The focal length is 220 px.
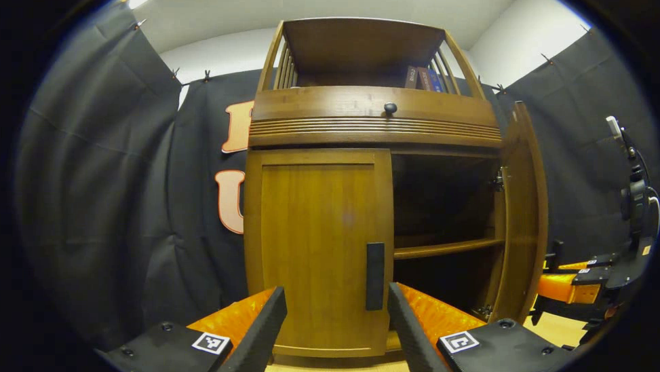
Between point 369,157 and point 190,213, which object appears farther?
point 190,213

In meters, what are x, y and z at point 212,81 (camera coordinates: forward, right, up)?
(1.024, -0.708, 0.718)

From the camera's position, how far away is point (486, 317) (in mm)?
337

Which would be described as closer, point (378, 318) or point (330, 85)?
point (378, 318)

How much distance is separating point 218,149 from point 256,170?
2.287 ft

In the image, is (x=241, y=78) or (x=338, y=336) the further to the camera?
(x=241, y=78)

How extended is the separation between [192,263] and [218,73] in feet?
4.086

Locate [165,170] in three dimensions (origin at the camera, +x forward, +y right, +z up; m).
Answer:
(0.842, -0.807, 0.091)

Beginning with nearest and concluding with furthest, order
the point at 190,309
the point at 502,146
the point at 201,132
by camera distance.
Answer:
the point at 502,146
the point at 190,309
the point at 201,132

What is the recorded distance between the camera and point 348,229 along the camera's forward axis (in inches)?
15.11

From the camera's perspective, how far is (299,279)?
371mm

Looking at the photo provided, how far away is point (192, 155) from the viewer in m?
0.940

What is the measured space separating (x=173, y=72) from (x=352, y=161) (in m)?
1.292

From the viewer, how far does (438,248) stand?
38.3 centimetres

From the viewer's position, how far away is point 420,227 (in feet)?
2.384

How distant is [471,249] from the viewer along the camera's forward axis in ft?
1.179

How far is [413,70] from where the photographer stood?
65.3 cm

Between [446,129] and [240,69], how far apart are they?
4.073ft

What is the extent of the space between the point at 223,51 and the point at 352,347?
189.3 cm

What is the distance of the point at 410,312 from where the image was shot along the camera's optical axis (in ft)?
0.321

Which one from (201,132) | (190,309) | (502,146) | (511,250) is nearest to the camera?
(511,250)

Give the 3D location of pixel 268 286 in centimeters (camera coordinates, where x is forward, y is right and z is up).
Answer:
(36.9, -12.0, -22.0)

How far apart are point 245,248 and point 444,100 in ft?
1.829
